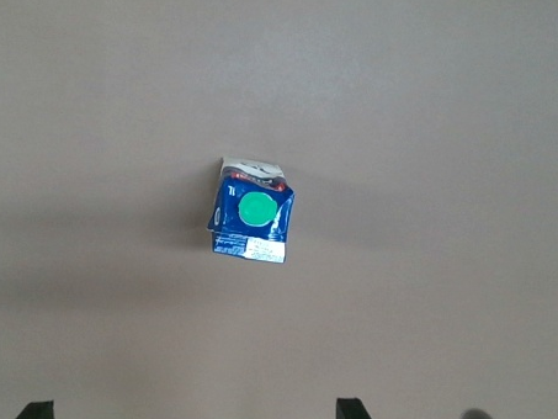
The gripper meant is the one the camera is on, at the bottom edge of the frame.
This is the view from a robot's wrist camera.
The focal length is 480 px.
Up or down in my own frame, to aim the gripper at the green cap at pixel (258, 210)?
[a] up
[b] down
[a]
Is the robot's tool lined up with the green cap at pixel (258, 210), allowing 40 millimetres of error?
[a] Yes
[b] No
[b]
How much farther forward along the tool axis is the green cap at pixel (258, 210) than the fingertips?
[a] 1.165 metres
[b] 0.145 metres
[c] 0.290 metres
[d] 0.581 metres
[c]
